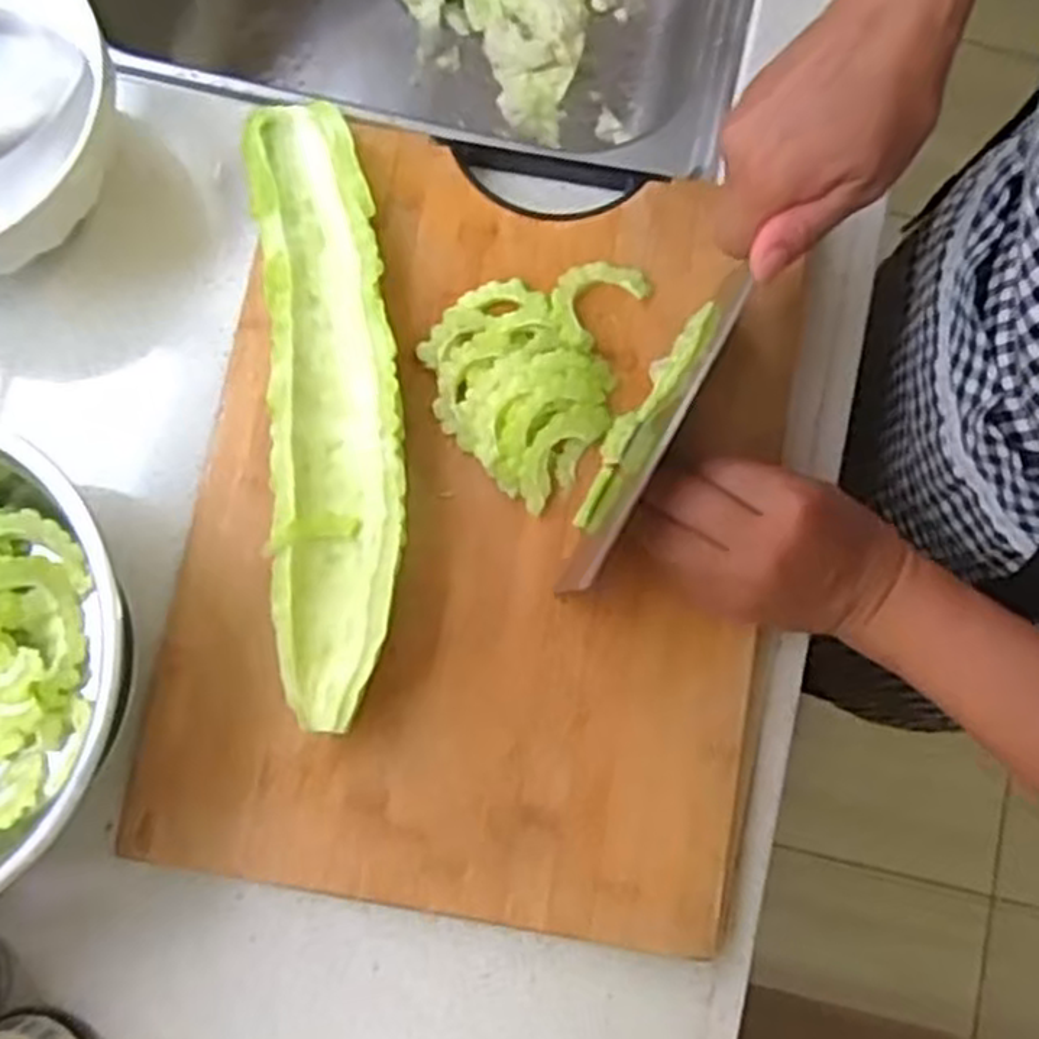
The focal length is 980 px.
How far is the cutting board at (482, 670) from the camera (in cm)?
47.3
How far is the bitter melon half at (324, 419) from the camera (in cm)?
46.9
